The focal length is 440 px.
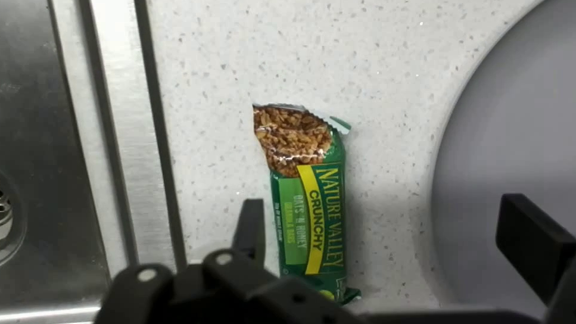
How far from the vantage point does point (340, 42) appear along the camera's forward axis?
0.249 metres

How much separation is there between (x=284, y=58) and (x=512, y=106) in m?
0.138

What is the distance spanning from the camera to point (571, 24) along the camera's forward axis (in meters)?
0.249

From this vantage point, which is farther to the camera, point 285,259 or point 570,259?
point 285,259

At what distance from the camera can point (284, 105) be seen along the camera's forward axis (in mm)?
243

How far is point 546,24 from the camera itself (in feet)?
0.816

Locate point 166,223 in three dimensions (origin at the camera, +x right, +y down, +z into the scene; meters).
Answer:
(-0.075, 0.038, 0.270)

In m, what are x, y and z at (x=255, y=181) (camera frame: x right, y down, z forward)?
(-0.020, 0.012, 0.267)

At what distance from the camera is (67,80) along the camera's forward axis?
0.257 m

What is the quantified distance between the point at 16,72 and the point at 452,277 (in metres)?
0.357

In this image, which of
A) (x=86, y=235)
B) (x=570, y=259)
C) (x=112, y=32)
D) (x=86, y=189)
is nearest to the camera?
(x=570, y=259)

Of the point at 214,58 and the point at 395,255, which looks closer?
the point at 214,58

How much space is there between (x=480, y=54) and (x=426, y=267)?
0.447ft

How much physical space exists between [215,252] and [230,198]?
152 mm

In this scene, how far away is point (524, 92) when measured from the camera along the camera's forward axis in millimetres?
256

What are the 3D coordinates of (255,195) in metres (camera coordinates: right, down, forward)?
(-0.020, 0.021, 0.269)

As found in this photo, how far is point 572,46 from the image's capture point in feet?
0.824

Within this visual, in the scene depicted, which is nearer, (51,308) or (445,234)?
(445,234)

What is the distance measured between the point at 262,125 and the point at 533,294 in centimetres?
21.4

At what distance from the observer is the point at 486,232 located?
0.903ft

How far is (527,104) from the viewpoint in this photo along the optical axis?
0.258 meters

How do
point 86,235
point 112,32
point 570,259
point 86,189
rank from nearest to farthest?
point 570,259 → point 112,32 → point 86,189 → point 86,235

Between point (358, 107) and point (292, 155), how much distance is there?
0.050 m
